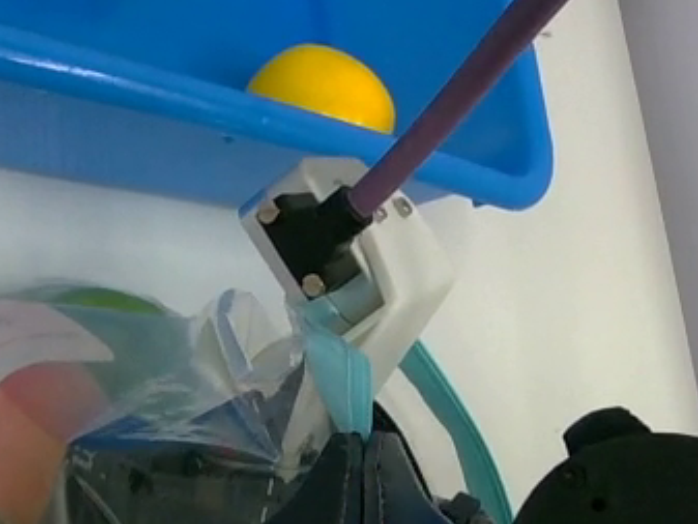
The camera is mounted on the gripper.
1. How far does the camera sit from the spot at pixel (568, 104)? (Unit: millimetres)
737
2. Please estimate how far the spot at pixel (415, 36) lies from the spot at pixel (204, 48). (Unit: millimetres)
122
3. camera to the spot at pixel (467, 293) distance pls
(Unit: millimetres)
554
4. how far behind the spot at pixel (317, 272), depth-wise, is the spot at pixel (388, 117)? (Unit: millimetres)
245
